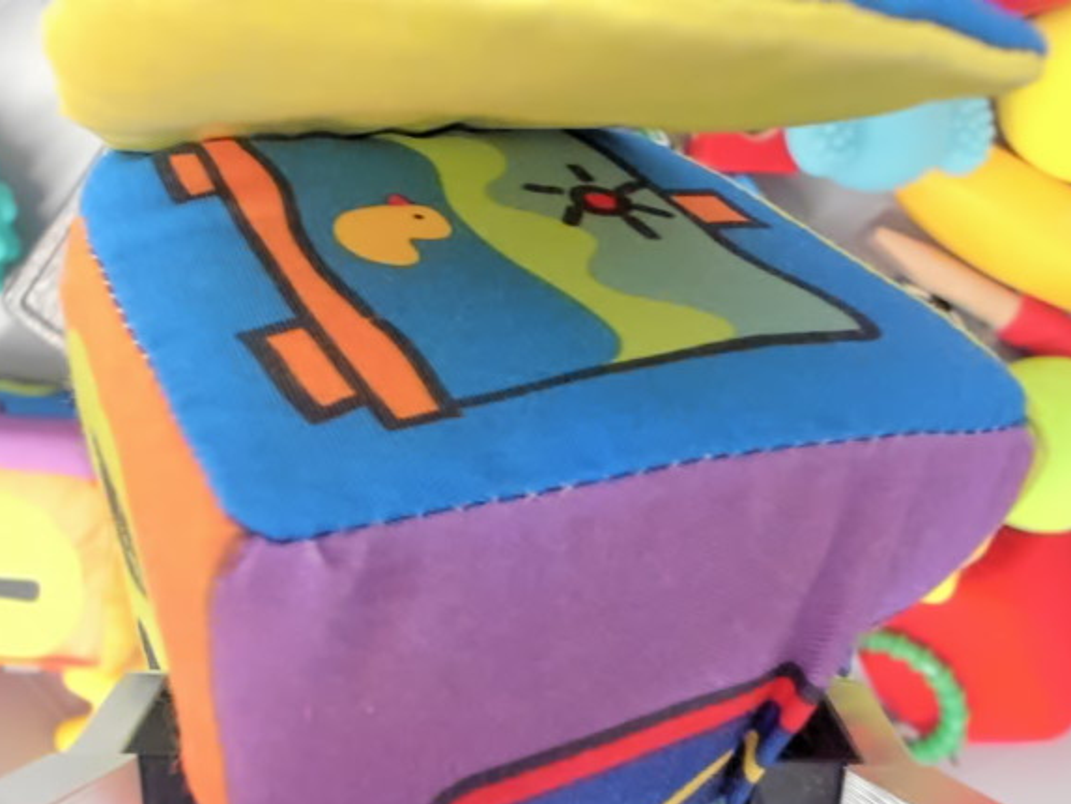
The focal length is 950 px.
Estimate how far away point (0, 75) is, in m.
0.328
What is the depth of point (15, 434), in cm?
29.9
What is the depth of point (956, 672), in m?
0.351
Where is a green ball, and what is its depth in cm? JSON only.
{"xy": [1053, 505], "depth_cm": 30.9}
